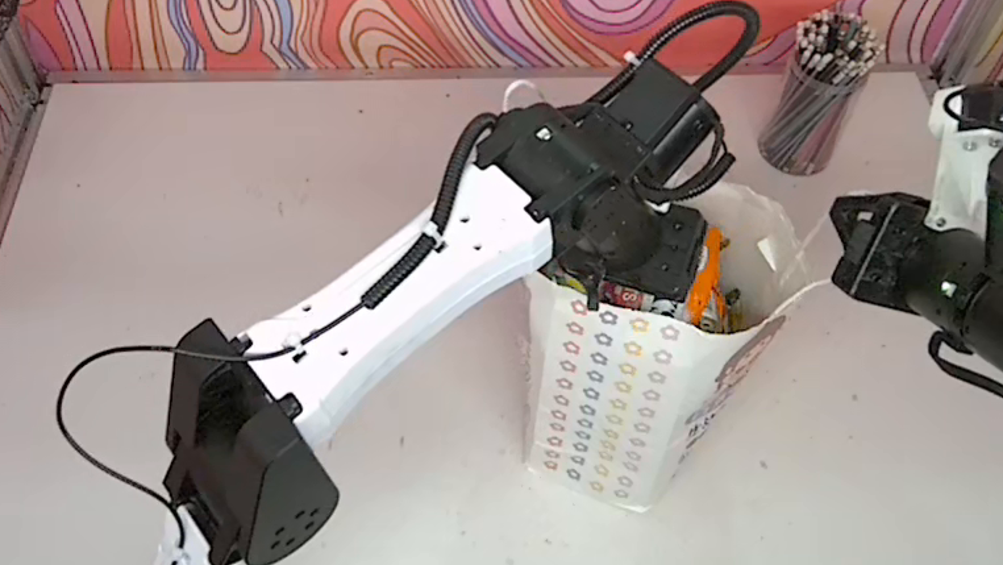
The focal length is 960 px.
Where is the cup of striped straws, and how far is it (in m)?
(837, 50), 1.016 m
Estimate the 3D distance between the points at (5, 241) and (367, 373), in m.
0.710
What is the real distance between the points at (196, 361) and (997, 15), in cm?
109.7
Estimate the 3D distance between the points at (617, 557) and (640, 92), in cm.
46.1
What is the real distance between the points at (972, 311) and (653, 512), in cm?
43.4
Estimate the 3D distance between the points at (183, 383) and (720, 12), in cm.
40.2
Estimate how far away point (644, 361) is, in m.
0.728
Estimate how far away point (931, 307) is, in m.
0.554
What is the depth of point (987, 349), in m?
0.515
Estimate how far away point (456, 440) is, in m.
0.922
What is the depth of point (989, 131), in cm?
56.3
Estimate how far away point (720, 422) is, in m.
0.931
